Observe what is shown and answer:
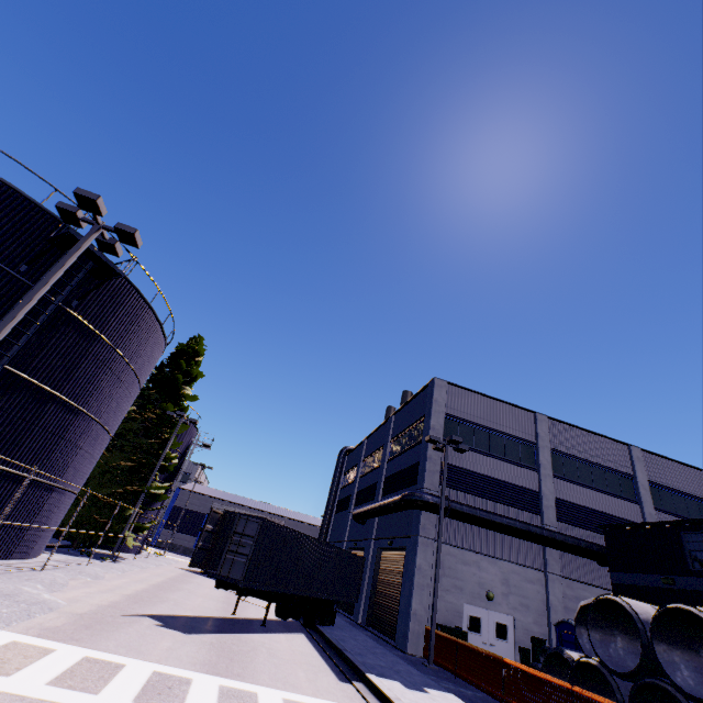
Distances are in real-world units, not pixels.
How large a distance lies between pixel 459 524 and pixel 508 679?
8.79 meters

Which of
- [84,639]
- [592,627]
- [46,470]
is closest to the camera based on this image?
[84,639]

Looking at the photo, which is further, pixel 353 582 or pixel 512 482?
pixel 512 482

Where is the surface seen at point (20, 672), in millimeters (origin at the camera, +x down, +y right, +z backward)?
(5388, -5554, -5895)

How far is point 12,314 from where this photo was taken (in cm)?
919

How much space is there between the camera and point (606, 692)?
11.5 meters

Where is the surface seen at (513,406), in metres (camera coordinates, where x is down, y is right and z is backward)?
(4.00, 11.68, -25.34)

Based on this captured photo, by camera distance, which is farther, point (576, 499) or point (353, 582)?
point (576, 499)

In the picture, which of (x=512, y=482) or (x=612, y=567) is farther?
(x=512, y=482)

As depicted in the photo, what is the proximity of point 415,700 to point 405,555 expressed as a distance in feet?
37.9

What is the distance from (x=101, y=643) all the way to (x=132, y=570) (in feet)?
54.9

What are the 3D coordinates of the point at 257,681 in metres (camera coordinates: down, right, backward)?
(7.86, -2.24, -8.37)

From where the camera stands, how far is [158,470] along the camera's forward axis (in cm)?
2702

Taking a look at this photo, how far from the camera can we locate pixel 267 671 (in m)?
9.27

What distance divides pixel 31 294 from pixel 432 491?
19876 millimetres

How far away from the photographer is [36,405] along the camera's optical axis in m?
14.1

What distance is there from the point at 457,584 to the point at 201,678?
15.1 m

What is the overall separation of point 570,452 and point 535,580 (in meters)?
9.17

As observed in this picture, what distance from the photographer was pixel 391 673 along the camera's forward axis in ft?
36.9

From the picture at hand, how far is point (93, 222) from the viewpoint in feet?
36.7

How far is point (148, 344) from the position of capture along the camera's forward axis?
65.4ft

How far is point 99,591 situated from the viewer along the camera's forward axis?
13.5m

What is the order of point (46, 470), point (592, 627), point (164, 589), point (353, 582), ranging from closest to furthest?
point (592, 627), point (46, 470), point (164, 589), point (353, 582)
